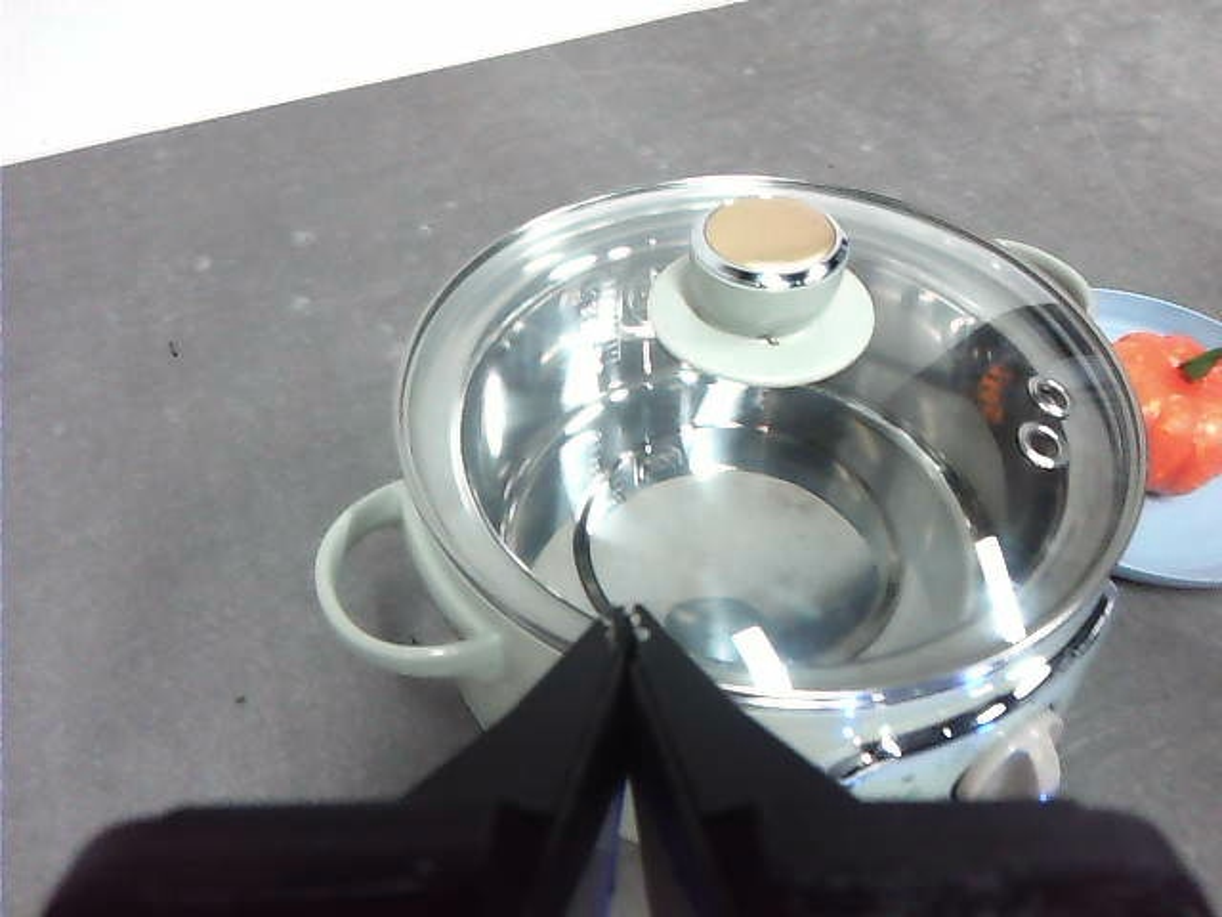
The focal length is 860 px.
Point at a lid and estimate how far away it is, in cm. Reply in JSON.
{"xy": [842, 444], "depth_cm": 38.5}
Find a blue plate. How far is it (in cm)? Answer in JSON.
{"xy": [1177, 539], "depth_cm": 40.6}
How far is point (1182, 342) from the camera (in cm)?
41.9
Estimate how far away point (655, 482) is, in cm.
41.5
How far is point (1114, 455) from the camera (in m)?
0.267
